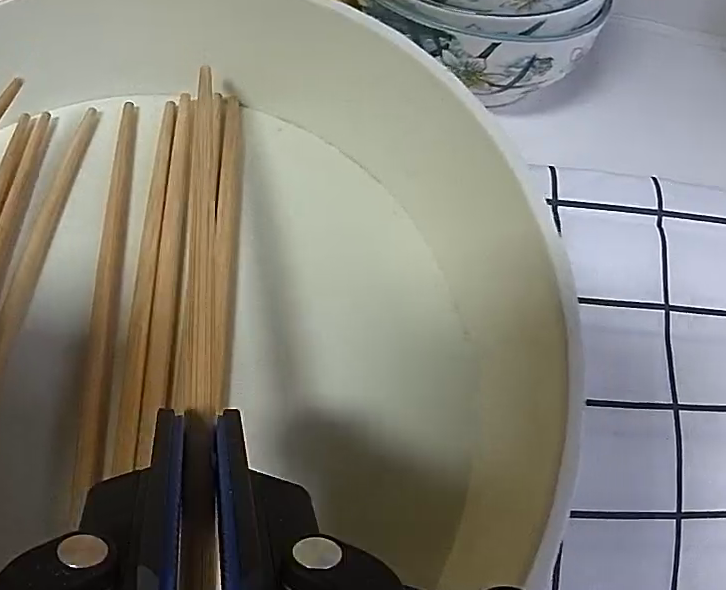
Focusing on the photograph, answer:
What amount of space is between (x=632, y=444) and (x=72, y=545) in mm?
185

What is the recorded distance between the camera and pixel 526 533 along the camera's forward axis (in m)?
0.12

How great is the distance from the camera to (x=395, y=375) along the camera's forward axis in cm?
18.2

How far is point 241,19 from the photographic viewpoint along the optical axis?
0.654 ft

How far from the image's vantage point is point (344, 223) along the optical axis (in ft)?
0.68

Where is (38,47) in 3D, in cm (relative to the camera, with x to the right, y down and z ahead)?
(-12.5, -10.2, 20.8)

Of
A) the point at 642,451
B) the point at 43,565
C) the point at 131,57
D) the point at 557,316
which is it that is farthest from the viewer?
the point at 131,57

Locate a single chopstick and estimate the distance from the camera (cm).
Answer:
[202, 250], 19.3 cm

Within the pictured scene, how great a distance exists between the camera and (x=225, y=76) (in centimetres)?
22.1

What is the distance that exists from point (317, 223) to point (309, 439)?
74 mm

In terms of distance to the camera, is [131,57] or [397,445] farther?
[131,57]

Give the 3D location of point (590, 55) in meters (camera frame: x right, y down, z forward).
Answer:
(0.128, -0.123, 0.297)

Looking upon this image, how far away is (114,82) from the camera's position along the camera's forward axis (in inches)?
8.89

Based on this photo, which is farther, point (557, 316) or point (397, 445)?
point (397, 445)

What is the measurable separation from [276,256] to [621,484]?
0.462 ft

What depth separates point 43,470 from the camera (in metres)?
0.16

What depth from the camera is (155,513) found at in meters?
0.08

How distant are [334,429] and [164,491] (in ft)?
0.29
